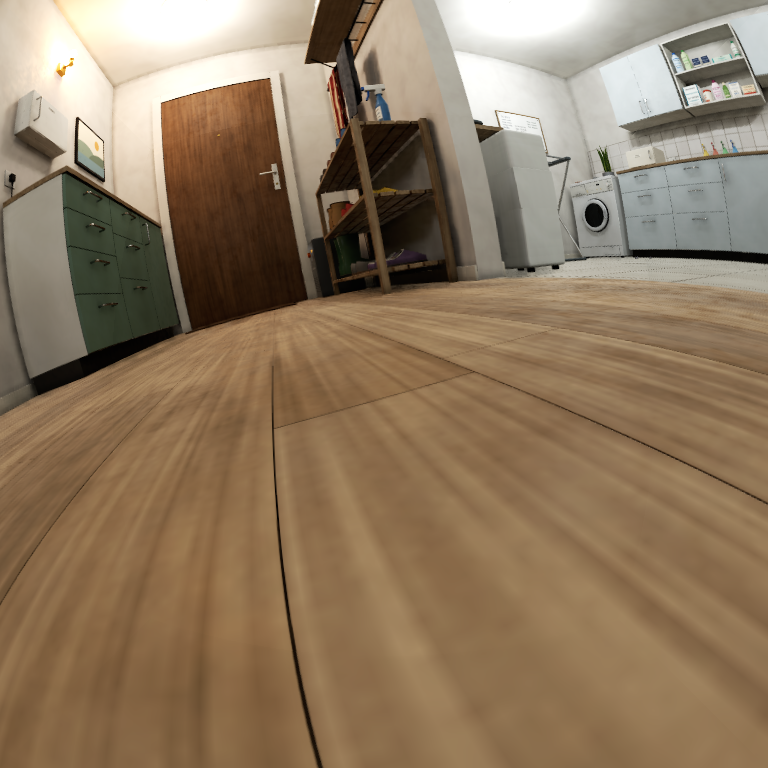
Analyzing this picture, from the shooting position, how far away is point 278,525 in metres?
0.111

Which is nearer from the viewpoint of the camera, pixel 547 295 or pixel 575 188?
pixel 547 295

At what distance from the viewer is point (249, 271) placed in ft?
7.871

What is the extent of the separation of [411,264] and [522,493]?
1.291 metres

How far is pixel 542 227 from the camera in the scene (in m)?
1.297

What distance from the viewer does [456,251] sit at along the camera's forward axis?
1.306m

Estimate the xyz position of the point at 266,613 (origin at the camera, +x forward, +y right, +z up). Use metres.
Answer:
(0.072, -0.030, -0.059)

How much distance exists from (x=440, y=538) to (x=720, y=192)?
3.370 m

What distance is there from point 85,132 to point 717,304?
3107 millimetres

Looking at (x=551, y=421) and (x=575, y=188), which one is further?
(x=575, y=188)

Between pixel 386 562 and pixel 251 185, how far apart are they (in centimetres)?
284.2

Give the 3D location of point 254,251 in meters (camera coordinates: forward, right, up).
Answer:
(2.372, -0.981, 1.004)

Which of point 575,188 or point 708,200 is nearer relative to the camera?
point 708,200

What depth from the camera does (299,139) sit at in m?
2.254

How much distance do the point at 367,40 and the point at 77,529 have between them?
2.347 m

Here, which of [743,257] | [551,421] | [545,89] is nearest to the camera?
[551,421]

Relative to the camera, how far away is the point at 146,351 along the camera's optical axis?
1.373 meters

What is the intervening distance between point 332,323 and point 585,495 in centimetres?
60.4

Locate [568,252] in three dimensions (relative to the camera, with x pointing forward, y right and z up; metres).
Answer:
(3.294, 2.054, 1.464)

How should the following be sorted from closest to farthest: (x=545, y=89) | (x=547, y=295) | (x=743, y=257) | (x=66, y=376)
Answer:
(x=547, y=295)
(x=66, y=376)
(x=743, y=257)
(x=545, y=89)

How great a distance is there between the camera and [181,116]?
6.095ft

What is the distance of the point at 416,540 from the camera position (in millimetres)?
93

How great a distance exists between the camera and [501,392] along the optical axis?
7.28 inches
